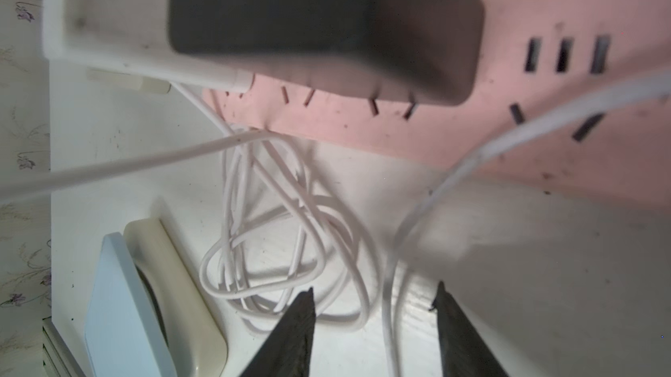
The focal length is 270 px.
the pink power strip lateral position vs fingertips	5.8 cm right
